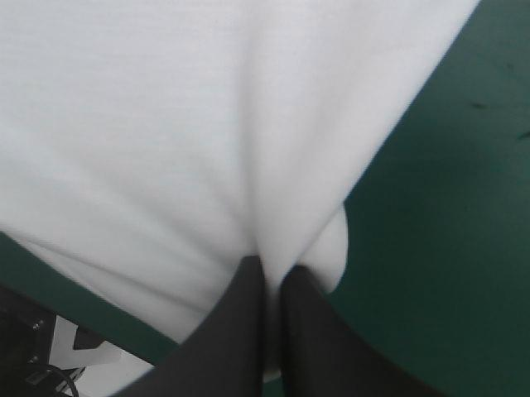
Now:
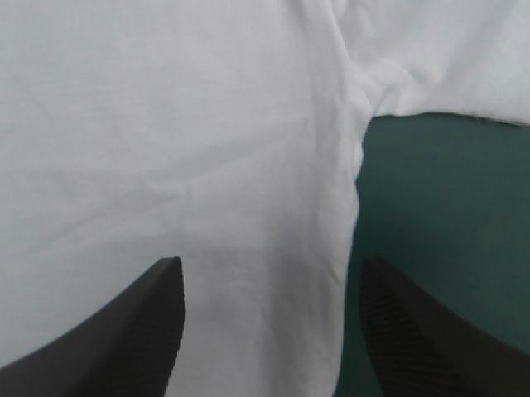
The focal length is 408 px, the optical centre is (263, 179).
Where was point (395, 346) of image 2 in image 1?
on the gripper
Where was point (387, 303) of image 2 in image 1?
on the gripper
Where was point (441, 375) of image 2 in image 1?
on the gripper
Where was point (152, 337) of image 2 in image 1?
on the gripper
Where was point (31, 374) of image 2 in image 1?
on the gripper
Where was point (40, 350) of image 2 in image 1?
on the gripper
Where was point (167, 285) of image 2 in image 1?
on the gripper
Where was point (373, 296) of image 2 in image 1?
on the gripper
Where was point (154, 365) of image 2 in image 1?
on the gripper
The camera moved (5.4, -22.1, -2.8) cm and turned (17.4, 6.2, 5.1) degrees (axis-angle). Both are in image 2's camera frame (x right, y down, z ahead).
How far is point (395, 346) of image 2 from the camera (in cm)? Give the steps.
Same point in image 1: it moves with the camera, so can't triangulate
Depth ≈ 9.4 cm
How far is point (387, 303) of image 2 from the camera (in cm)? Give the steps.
Same point in image 1: it moves with the camera, so can't triangulate
Depth ≈ 9.7 cm
